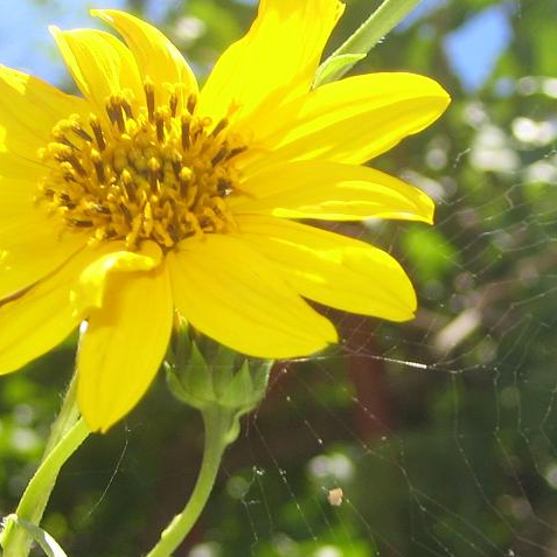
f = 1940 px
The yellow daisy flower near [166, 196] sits 23.0 centimeters from the camera.
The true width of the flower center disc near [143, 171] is 2.2 centimeters.
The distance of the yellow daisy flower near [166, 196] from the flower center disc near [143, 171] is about 0.9 centimeters.
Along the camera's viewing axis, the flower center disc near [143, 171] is 23.7 centimeters out.
